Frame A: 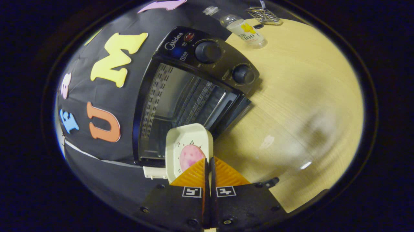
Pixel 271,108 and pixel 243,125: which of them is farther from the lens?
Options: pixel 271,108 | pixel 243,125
pixel 243,125
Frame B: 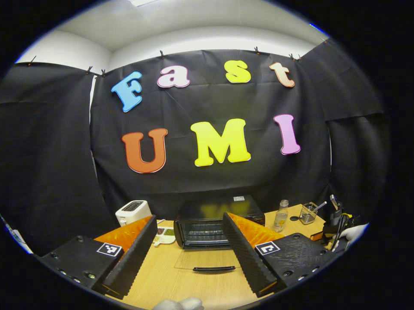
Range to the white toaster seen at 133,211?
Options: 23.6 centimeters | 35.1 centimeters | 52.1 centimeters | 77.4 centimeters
52.1 centimeters
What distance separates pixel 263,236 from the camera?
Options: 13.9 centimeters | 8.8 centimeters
8.8 centimeters
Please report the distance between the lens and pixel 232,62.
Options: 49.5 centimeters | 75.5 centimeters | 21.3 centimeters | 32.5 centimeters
75.5 centimeters
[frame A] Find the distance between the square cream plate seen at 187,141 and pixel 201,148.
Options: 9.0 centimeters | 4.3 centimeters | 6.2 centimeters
4.3 centimeters
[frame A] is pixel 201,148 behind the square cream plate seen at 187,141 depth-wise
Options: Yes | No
No
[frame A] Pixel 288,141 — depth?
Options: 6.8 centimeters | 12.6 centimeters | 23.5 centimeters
12.6 centimeters
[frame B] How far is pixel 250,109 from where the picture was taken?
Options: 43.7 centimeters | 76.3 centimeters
76.3 centimeters
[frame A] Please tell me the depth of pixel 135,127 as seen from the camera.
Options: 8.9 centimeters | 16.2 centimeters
16.2 centimeters
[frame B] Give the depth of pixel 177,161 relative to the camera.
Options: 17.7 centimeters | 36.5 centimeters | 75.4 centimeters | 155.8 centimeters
75.4 centimeters
